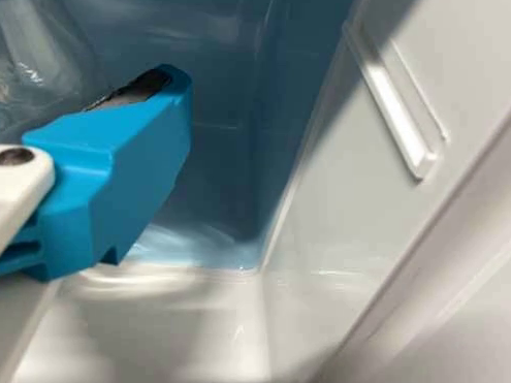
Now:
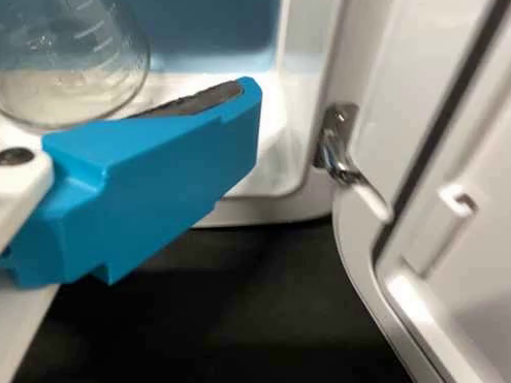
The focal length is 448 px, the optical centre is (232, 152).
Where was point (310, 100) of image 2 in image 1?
[298, 373]
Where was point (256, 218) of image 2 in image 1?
out of view
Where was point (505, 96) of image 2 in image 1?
out of view
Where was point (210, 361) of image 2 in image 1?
out of view
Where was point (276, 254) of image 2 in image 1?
out of view
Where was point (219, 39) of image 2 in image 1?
[206, 220]
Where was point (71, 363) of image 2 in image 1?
out of view
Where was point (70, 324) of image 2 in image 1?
out of view
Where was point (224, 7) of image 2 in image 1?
[213, 178]
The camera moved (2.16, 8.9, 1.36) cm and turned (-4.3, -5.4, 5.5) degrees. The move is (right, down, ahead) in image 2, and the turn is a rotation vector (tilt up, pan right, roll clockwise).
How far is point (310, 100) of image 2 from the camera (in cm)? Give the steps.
Same point in image 1: (298, 373)
Lens distortion: small
Without the rotation = (298, 373) rotated by (4.3, 5.4, -5.5) degrees = (358, 327)
Parallax in y = 327 − 100 = 227 px
Pixels from centre = 327 − 152 = 175 px
Depth = (focal length × move down − pixels from centre × move ahead) / parallax = (448 × 8.9 − 175 × 1.36) / 227 = (3987.2 − 238) / 227 = 3749.2 / 227 = 16.5 cm
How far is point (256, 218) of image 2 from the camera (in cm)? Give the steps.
Same point in image 1: out of view, so can't triangulate
Depth by eye ≈ 20.5 cm
